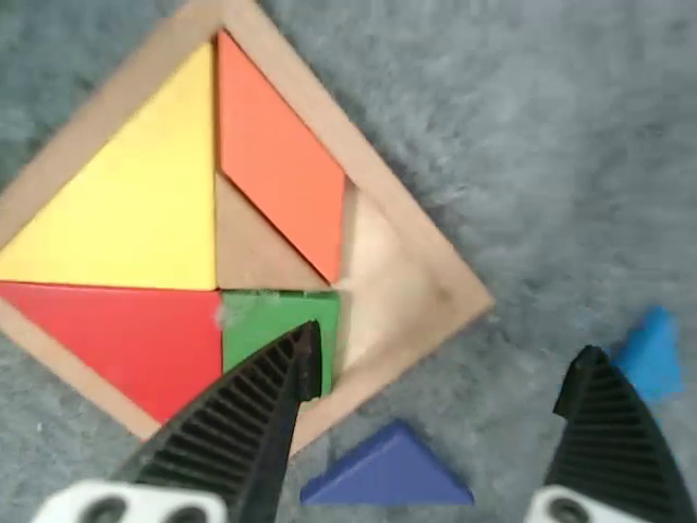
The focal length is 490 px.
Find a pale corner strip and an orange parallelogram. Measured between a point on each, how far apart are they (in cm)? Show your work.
Pale corner strip: at (381, 272), depth: about 17.0 cm
Orange parallelogram: at (279, 165), depth: about 15.3 cm
Gap in the image plane: about 4.7 cm
Depth gap = 17.0 - 15.3 = 1.7 cm
Straight-line distance = sqrt(gap in the image plane^2 + depth gap^2) = sqrt(4.7^2 + 1.7^2) = 5.0 cm
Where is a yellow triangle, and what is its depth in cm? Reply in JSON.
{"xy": [142, 218], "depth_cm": 15.5}
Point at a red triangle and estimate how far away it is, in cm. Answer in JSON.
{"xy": [120, 332], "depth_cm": 16.4}
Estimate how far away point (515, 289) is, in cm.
17.9
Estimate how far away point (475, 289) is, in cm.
17.3
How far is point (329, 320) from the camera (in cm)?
16.6
